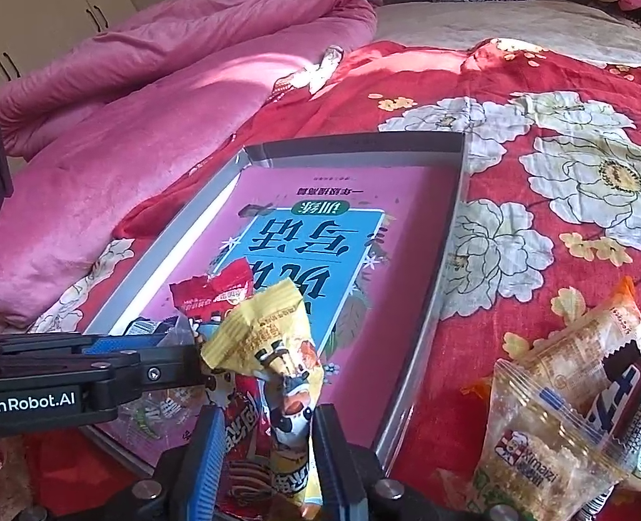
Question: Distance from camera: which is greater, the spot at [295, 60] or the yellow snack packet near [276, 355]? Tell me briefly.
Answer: Farther: the spot at [295, 60]

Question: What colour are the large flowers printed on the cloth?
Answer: The large flowers are mostly white.

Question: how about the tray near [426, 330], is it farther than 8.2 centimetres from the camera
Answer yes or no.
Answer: yes

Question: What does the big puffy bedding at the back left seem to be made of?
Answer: It seems to be made of soft, padded fabric.

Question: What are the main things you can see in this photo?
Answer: There are robot grippers, several wrapped snacks, a book in a shallow box, a floral cloth and a puffy quilt on what looks like a bed.

